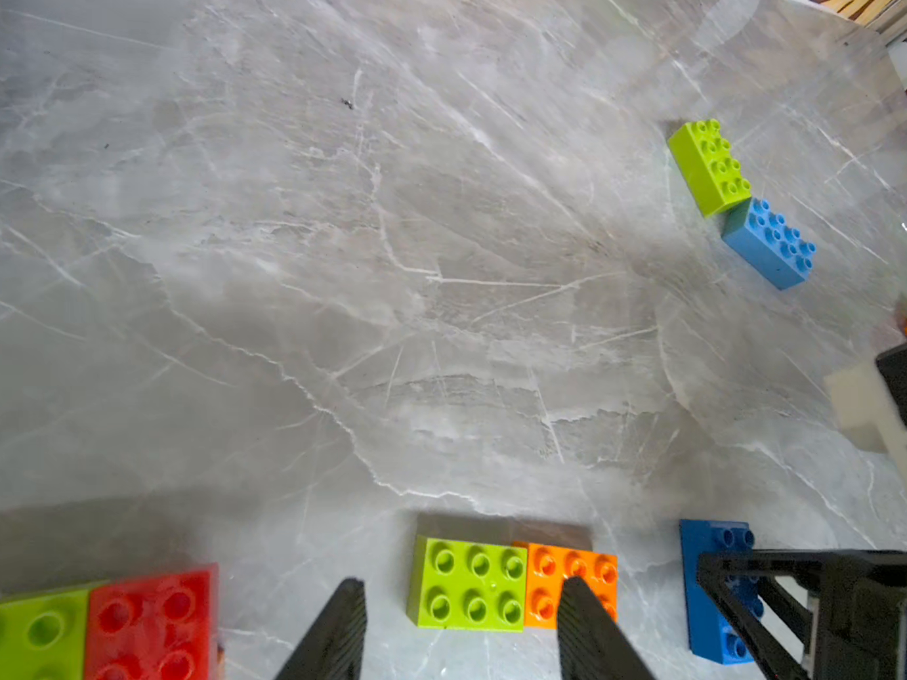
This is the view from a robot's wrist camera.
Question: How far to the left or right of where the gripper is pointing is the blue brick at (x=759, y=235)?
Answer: Right 214 mm

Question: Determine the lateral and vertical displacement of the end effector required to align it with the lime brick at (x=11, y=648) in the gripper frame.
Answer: Left 124 mm, then down 35 mm

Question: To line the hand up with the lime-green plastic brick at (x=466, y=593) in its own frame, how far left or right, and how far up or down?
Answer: Right 2 mm, then down 80 mm

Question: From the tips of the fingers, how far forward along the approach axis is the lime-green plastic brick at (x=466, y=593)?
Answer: 61 mm

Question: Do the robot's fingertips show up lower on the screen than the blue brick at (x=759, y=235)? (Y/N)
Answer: Y

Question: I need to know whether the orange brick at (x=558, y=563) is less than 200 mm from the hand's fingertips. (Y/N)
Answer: Y

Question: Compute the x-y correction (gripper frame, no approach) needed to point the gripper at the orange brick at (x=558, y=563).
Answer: Right 45 mm, then down 84 mm

